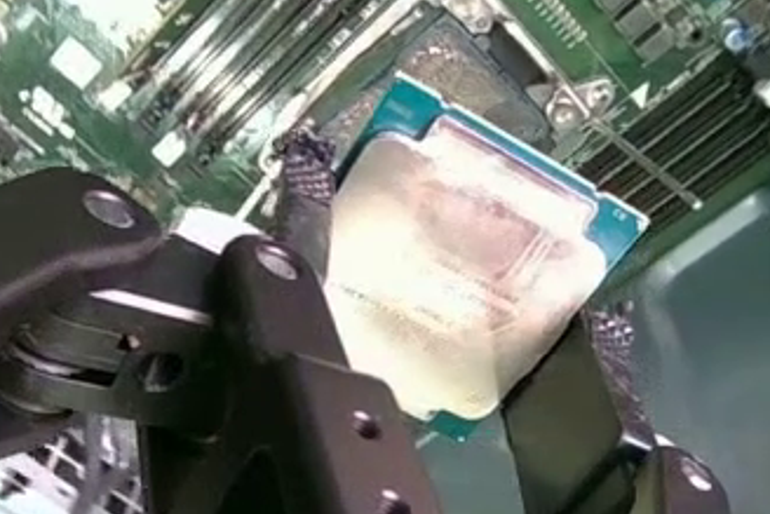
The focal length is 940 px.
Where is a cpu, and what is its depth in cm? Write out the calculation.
Position in the image: (463, 261)
Endpoints: (331, 197), (559, 333)
Apparent span = √((559 − 331)² + (333 − 197)²) = 265 px
Physical span ≈ 4.2 cm
Depth = focal length × physical span / apparent span = 940 × 4.2 / 265 = 14.9 cm
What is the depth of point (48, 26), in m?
0.291
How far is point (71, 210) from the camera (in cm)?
10.0
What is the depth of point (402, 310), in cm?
14.6
